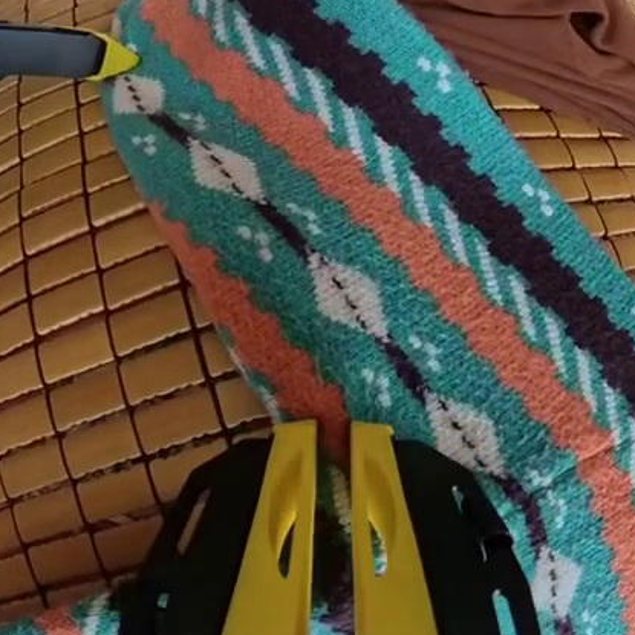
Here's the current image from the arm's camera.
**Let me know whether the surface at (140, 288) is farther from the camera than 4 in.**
yep

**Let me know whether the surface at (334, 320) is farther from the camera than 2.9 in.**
yep

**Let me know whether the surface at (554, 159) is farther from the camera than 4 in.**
yep

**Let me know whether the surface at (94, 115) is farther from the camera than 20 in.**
nope

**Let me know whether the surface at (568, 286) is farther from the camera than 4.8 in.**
yep

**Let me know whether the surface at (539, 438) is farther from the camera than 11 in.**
nope

